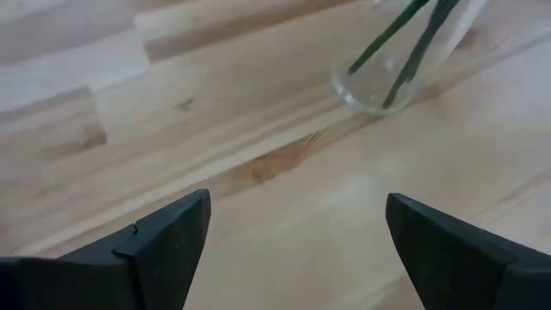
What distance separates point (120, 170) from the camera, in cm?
approximately 16cm

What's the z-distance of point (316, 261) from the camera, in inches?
approximately 6in

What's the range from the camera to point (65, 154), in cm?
approximately 16cm

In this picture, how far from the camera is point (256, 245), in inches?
approximately 6in

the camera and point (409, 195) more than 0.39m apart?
no

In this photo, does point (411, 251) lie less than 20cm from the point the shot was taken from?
yes

